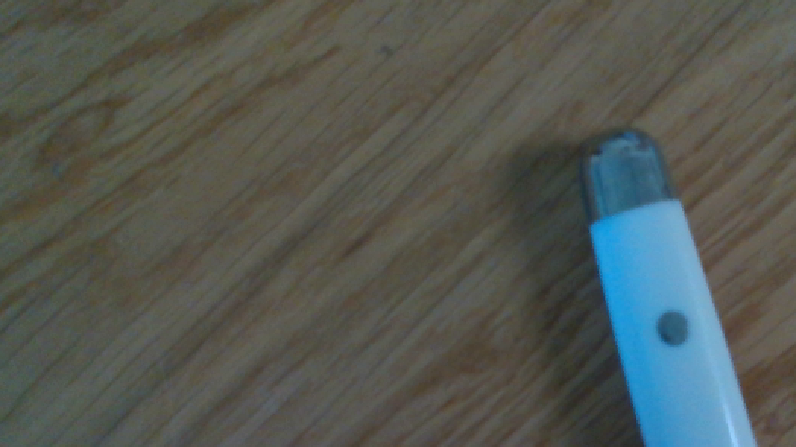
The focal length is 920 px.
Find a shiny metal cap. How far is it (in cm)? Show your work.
Location: (623, 166)
Opposite edges: (582, 184), (663, 160)
Size in the image = sqrt((663 - 582)^2 + (184 - 160)^2) = 84 px
Real size ≈ 1.3 cm
Depth = focal length * real size / size in the image = 920 * 1.3 / 84 = 14.2 cm
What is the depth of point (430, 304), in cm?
15.0
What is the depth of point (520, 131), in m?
0.152
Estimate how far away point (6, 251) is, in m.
0.152
